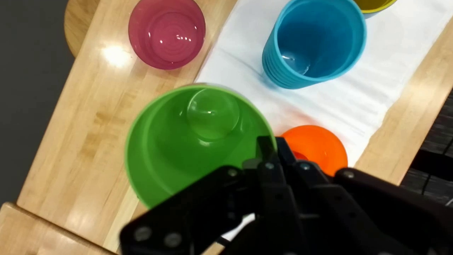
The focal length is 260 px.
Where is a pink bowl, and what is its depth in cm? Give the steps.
Pixel: (167, 26)
Opposite edges: (128, 34), (204, 34)
Size in pixels = 204 − 128 = 76 px
Real size ≈ 11.9 cm
Distance = focal length × real size / size in pixels = 260 × 11.9 / 76 = 40.7 cm
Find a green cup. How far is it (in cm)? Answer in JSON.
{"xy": [197, 128], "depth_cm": 25.1}
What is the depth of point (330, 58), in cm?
26.9
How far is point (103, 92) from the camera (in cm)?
46.1
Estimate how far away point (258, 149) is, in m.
0.16
